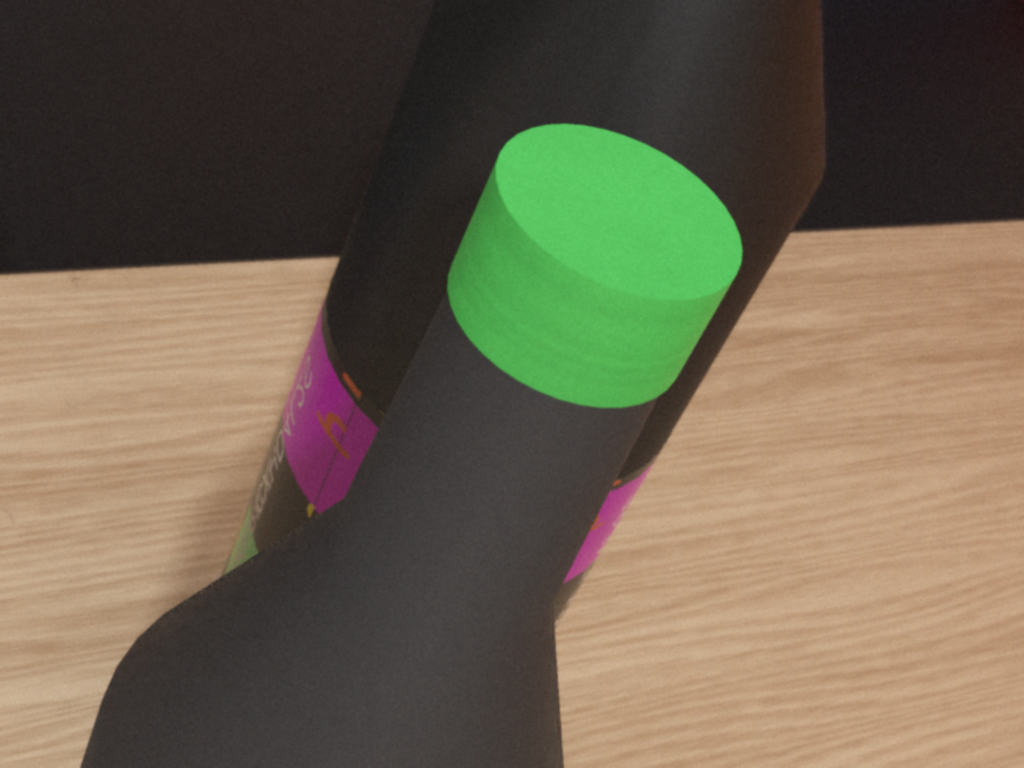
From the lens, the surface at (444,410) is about 200 mm away.
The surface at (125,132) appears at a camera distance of 985 mm.
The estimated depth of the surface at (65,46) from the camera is 922 mm.
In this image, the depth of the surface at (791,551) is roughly 623 mm.
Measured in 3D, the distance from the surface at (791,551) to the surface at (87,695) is 267 mm.
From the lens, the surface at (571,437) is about 197 mm away.
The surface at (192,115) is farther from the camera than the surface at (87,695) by 521 mm.
